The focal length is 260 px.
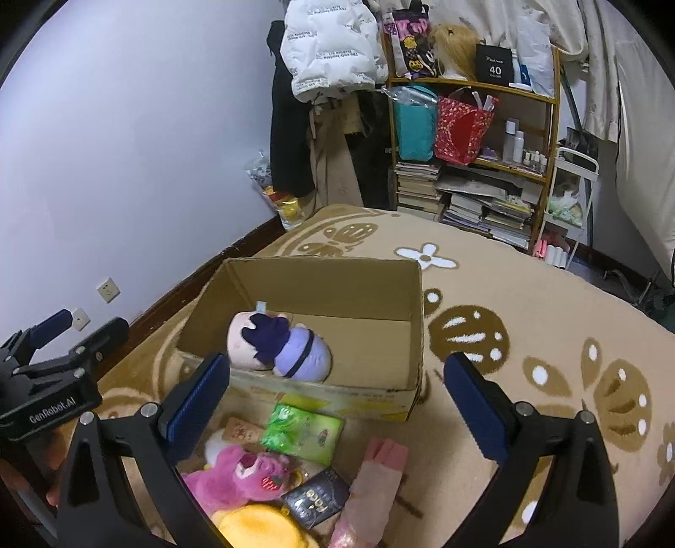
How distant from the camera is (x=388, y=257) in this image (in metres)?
0.454

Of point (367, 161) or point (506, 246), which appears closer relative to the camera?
point (506, 246)

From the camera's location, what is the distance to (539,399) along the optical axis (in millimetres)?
223

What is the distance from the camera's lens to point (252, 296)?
0.366 m

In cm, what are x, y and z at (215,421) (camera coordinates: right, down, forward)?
(-15.2, 17.8, 26.6)

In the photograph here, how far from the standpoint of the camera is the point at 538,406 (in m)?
0.217

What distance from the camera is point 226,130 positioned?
95.6cm

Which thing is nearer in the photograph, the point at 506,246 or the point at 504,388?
the point at 504,388

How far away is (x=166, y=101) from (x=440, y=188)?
48.02 inches

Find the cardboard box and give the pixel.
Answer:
(416, 337)

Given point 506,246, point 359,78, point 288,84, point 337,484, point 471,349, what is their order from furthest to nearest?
point 288,84, point 359,78, point 506,246, point 471,349, point 337,484

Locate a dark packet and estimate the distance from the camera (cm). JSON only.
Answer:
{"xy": [317, 502], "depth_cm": 17.9}

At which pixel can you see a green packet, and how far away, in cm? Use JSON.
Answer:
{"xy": [302, 432], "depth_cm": 22.9}

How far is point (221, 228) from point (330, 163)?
0.603 meters

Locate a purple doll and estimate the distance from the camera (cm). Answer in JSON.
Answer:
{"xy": [302, 354], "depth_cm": 26.7}

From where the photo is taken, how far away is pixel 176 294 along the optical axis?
3.493 ft

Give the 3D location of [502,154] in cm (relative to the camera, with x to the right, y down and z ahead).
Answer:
(70.7, -53.5, 85.3)

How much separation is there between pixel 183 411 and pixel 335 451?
22.8 cm

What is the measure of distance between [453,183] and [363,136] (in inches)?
17.99

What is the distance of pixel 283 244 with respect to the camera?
56.9 cm

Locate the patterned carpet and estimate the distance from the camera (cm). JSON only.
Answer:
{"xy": [527, 304], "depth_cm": 33.0}

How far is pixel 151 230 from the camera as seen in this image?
0.886m

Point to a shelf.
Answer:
(544, 139)
